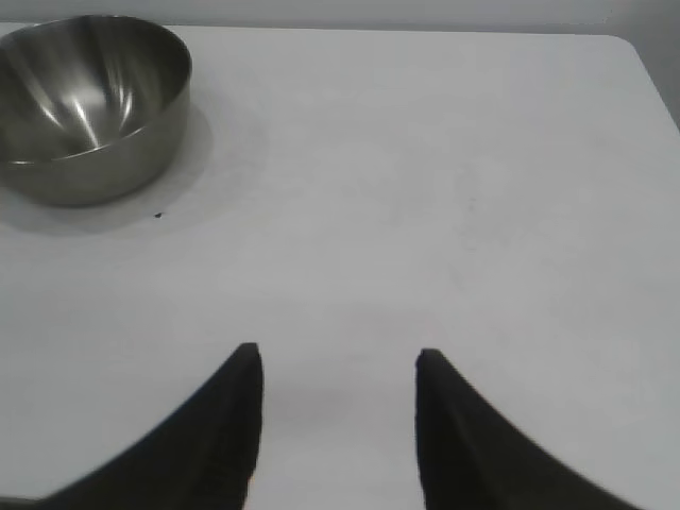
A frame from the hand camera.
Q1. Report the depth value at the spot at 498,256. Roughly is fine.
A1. Approx. 0.43 meters.

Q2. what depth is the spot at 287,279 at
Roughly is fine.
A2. Approx. 0.42 meters.

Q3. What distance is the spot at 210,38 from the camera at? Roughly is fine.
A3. Approx. 0.66 meters.

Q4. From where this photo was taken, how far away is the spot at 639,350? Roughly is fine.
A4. Approx. 0.37 meters.

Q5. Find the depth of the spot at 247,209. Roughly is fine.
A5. Approx. 0.47 meters.

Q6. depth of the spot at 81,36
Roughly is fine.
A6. Approx. 0.53 meters.

